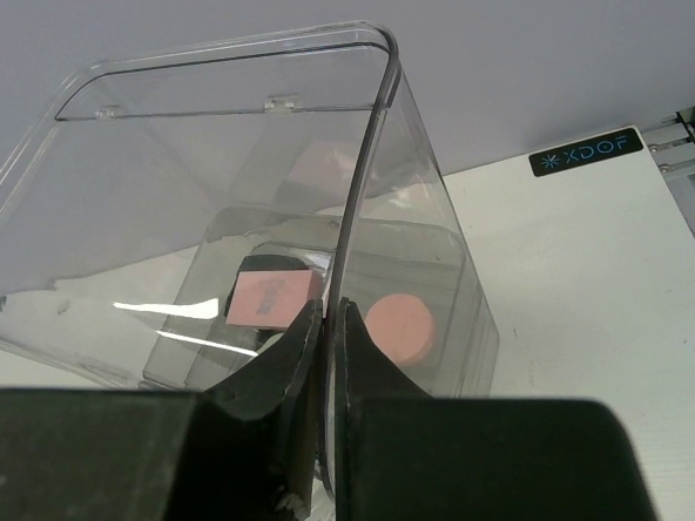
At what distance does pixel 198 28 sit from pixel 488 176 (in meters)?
0.338

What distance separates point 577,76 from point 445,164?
0.532 feet

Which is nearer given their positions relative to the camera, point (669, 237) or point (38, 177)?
point (38, 177)

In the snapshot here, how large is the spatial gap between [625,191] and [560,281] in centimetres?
11.8

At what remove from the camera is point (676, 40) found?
1.363 ft

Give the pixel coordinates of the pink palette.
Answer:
(275,297)

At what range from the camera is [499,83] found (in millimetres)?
452

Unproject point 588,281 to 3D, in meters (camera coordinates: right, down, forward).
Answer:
(0.228, 0.020, 0.430)

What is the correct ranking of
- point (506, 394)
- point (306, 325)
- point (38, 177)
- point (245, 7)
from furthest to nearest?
point (506, 394), point (245, 7), point (38, 177), point (306, 325)

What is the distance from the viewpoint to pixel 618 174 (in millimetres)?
470

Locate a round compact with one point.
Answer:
(398, 327)

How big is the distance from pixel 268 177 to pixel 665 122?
454 mm

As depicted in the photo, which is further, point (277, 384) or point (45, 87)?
point (45, 87)

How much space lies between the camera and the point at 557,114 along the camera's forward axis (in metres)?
0.486

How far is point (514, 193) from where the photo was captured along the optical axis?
1.665 feet

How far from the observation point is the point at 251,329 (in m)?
0.361

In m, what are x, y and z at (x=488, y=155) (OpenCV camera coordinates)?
(0.165, -0.122, 0.534)

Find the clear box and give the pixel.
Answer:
(211, 105)

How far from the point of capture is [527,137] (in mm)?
515

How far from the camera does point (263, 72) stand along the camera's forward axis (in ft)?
0.725
